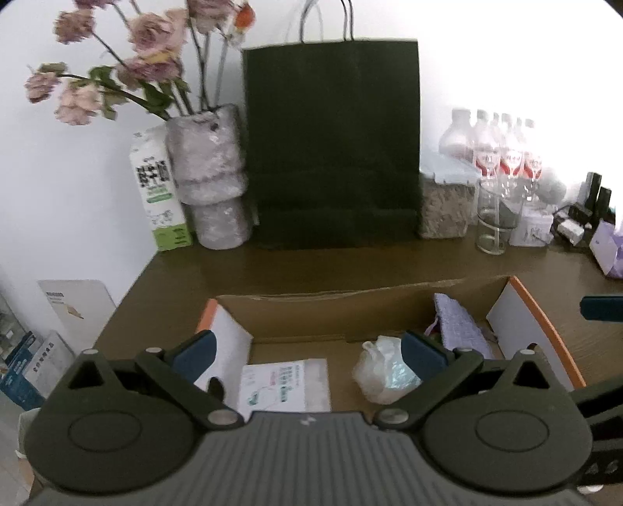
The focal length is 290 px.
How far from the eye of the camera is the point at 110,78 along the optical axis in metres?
0.314

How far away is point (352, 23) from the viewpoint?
1.203 feet

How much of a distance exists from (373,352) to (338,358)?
68 mm

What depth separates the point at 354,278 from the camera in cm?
41.5

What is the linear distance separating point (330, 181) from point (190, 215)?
0.894ft

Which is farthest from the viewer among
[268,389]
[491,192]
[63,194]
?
[63,194]

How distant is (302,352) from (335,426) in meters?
0.259

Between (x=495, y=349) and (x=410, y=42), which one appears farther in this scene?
(x=410, y=42)

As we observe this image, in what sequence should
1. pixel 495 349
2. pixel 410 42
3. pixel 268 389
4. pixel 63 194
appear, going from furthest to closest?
pixel 63 194 > pixel 410 42 > pixel 495 349 > pixel 268 389

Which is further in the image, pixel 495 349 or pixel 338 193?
pixel 338 193

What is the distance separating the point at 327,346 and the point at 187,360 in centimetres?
22.2

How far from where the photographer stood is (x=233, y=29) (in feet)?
0.758

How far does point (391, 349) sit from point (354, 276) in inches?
7.65

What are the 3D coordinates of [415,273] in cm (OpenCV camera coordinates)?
(15.8, 2.0, 40.9)

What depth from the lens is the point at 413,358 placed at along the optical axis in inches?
4.75

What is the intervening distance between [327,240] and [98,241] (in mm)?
629

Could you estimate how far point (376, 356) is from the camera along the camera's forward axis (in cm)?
23.0

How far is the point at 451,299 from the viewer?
0.281 metres

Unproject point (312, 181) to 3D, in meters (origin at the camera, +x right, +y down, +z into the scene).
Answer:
(0.005, -0.119, 0.426)

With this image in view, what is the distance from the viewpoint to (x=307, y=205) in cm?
44.8

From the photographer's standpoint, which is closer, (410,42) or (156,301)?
(410,42)

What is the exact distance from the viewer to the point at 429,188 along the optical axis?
421mm

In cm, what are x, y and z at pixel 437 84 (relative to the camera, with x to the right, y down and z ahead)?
(23.2, -31.7, 41.6)
